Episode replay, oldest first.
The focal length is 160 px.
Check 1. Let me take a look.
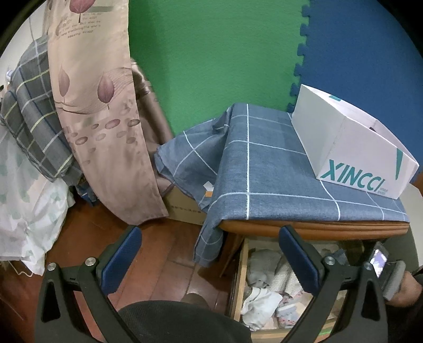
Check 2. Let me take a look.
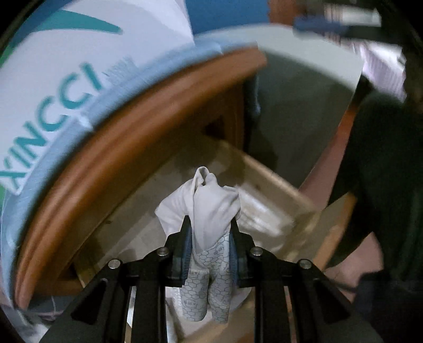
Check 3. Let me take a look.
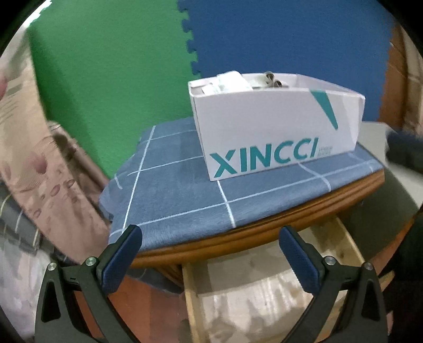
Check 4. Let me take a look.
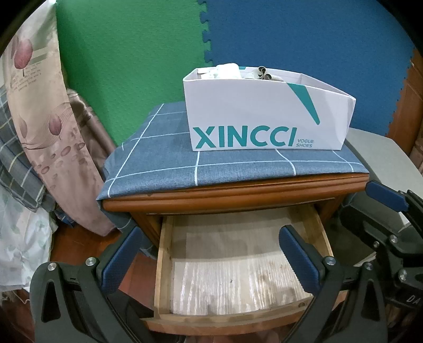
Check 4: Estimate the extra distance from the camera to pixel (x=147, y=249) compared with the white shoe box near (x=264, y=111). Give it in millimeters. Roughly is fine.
170mm

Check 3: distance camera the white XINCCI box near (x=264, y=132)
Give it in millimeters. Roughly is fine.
188mm

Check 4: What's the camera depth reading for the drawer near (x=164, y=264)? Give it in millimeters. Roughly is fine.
295mm

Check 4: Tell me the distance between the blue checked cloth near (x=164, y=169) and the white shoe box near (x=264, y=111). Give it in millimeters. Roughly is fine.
167mm

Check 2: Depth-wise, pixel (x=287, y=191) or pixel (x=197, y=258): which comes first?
pixel (x=197, y=258)

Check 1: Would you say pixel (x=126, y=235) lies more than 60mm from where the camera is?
yes

